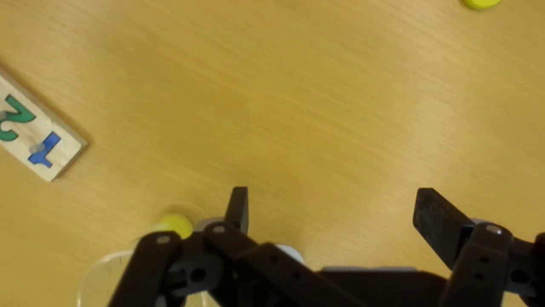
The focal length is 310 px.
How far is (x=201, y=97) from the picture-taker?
294mm

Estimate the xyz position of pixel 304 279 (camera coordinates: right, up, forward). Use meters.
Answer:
(0.008, -0.033, 0.083)

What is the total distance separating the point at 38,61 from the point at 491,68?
414mm

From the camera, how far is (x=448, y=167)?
318 millimetres

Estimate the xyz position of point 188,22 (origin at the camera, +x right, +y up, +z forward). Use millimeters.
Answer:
(-75, 117, 275)

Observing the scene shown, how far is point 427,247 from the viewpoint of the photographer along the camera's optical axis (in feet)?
1.132

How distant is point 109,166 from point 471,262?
314 millimetres

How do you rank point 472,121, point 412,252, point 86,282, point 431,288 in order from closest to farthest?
point 431,288 → point 86,282 → point 472,121 → point 412,252

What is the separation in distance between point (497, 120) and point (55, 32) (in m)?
0.417

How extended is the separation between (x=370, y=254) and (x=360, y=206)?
0.200 ft

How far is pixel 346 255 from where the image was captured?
34.6cm

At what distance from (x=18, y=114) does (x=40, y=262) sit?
0.166 metres

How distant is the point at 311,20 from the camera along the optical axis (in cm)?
27.6

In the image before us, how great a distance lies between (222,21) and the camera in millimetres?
275

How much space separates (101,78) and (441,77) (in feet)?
1.033

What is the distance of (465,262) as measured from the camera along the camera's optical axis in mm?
90

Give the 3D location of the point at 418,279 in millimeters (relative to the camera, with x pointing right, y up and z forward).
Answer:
(43, -37, 92)

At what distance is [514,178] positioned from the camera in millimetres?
322

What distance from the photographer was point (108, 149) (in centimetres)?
30.7

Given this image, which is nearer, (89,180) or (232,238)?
(232,238)

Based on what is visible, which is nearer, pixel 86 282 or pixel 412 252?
pixel 86 282

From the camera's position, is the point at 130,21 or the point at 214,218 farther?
the point at 214,218

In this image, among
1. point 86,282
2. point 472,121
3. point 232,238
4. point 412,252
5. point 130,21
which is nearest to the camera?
point 232,238
